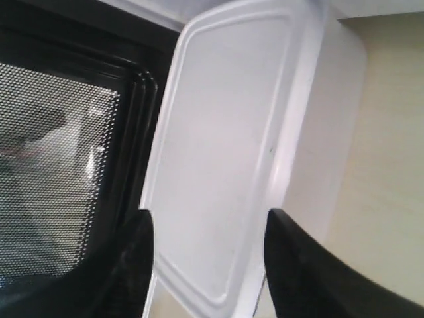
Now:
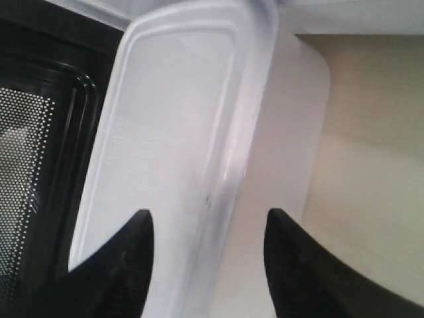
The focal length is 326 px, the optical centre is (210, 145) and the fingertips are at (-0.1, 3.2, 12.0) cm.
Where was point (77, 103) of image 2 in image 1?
[137, 96]
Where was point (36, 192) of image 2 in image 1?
[101, 186]
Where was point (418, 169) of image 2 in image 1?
out of view
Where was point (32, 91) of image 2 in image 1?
[98, 84]
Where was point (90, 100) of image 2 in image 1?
[148, 93]
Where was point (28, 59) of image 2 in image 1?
[97, 55]
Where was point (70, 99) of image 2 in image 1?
[131, 92]
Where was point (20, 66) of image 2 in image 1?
[89, 62]
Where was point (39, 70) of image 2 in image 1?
[104, 65]
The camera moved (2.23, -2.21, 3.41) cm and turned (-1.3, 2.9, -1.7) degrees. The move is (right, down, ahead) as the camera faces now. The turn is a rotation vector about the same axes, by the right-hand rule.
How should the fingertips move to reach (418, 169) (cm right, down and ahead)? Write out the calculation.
Same point in image 1: out of view, so can't triangulate
Depth by eye ≈ 13.0 cm
Right of the camera = (x - centre x) · depth / focal length = (418 - 210) · 13.0 / 326 = 8.3 cm
Down from the camera = (y - centre y) · depth / focal length = (169 - 145) · 13.0 / 326 = 1.0 cm
From the fingertips = (right, down, depth) - fingertips = (8.3, 1.0, 13.0) - (-0.1, 3.2, 12.0) = (8.4, -2.2, 1.0) cm
Would the fingertips close on that exact spot? no
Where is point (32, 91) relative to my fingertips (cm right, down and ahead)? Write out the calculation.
Same point in image 1: (98, 84)
Lens distortion: small
Corrected for the turn = (98, 84) rotated by (1.3, -2.9, 1.7) degrees = (81, 71)
Disparity in x = 81 - 32 = 49 px
Pixels from centre = 81 - 210 = -129 px
Depth = (focal length · move right - pixels from centre · move ahead) / disparity = (326 · 2.23 - (-129) · 3.41) / 49 = (726.98 - (-439.89)) / 49 = 1166.87 / 49 = 23.8 cm
Right of the camera = (x - centre x) · depth / focal length = (32 - 210) · 23.8 / 326 = -13.0 cm
Down from the camera = (y - centre y) · depth / focal length = (91 - 145) · 23.8 / 326 = -3.9 cm
From the fingertips = (right, down, depth) - fingertips = (-13.0, -3.9, 23.8) - (-0.1, 3.2, 12.0) = (-12.9, -7.1, 11.8) cm
Would the fingertips close on that exact spot? no
